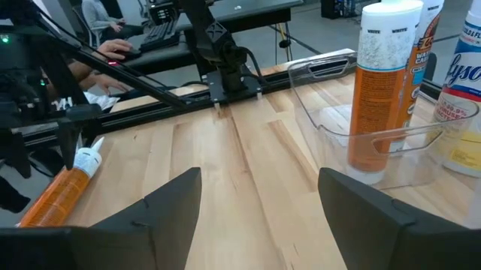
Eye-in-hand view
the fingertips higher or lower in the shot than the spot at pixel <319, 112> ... lower
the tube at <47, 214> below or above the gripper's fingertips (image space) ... below
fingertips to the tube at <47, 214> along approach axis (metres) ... 0.189
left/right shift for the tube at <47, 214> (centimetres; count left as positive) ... 28.6
